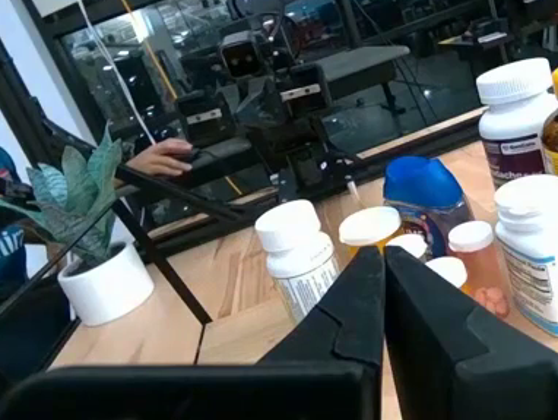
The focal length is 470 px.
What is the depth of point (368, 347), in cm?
6.2
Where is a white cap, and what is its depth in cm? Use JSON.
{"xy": [519, 79], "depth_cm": 32.0}
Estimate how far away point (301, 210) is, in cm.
32.1
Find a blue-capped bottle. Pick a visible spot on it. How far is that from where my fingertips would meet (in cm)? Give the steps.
Where the fingertips would meet: at (388, 265), depth ≈ 10.9 cm
Blue-capped bottle: at (425, 196), depth ≈ 31.8 cm
Forward = object depth - fingertip depth = 31.8 - 10.9 = 20.9 cm
Right of the fingertips ≈ 4.6 cm
Down from the fingertips ≈ -1.0 cm
Straight-line distance = sqrt(forward^2 + right^2 + down^2) = sqrt(20.9^2 + 4.6^2 + (-1.0)^2) = 21.4 cm
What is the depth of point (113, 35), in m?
3.38
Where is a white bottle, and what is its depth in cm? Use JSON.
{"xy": [542, 234], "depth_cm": 24.4}
